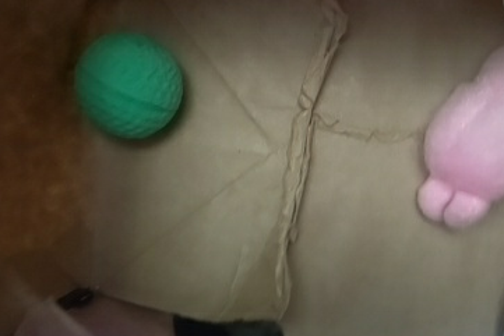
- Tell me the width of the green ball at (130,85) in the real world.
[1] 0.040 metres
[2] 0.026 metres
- 1
